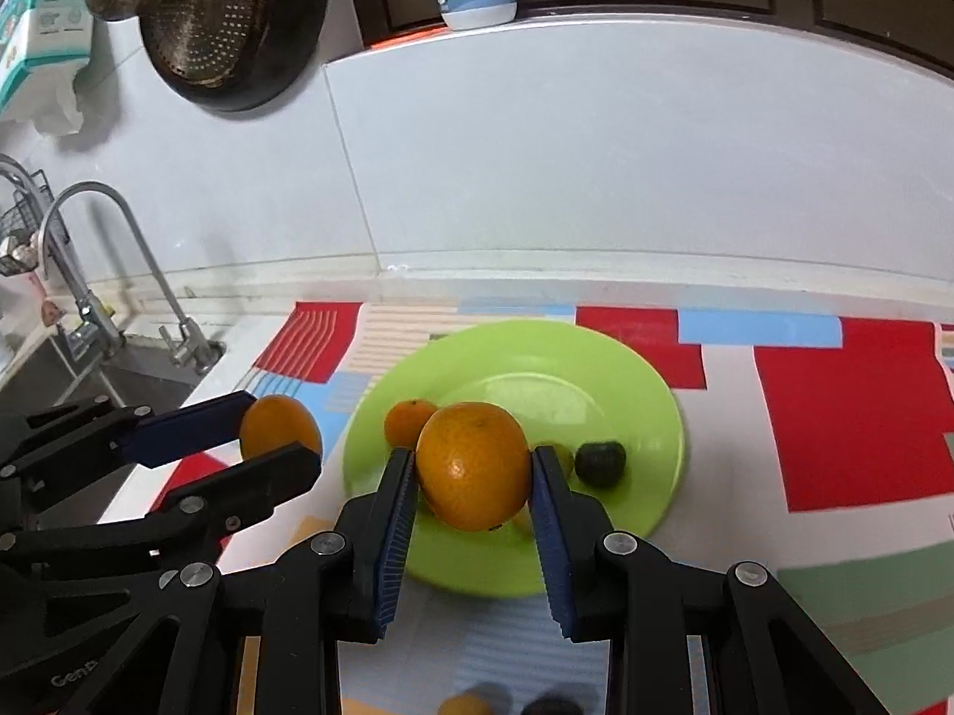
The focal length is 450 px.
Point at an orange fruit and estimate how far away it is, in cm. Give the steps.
Pixel: (471, 447)
Endpoints: (469, 402), (477, 531)
Size in pixels = √((477 − 469)² + (531 − 402)²) = 129 px
Actual size ≈ 3.3 cm
Depth = focal length × actual size / size in pixels = 450 × 3.3 / 129 = 11.5 cm
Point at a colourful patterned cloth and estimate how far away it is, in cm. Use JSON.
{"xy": [798, 450], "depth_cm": 23.4}
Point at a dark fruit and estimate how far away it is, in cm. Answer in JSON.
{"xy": [600, 463], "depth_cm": 23.6}
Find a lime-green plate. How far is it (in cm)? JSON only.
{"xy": [572, 385], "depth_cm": 31.4}
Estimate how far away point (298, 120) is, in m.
0.339
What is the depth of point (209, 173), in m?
0.398
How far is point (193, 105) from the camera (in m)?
0.345
